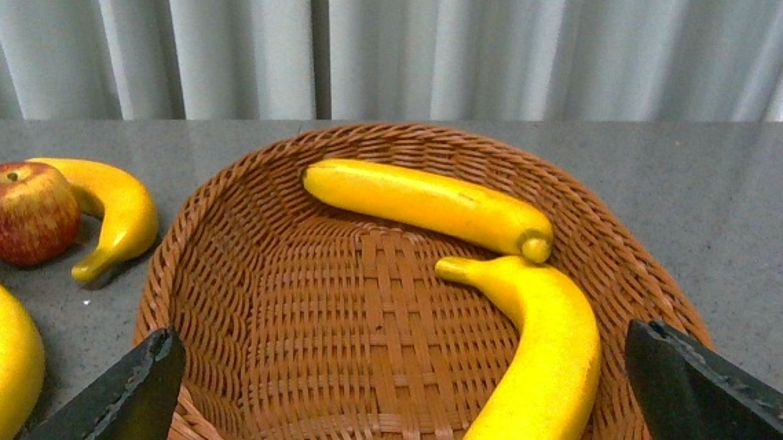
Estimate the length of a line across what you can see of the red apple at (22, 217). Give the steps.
Physical span ≈ 7.4 cm
Endpoints: (4, 164), (39, 262)
Span in the image = √((39 - 4)² + (262 - 164)²) = 104 px
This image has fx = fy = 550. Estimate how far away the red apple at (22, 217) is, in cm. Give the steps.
Depth = focal length × physical span / span in the image = 550 × 7.4 / 104 = 39.1 cm
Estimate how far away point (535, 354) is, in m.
0.255
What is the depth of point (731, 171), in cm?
52.8
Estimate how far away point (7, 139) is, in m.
0.600
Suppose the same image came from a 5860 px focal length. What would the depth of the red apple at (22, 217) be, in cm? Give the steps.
Depth = focal length × physical span / span in the image = 5860 × 7.4 / 104 = 417.0 cm
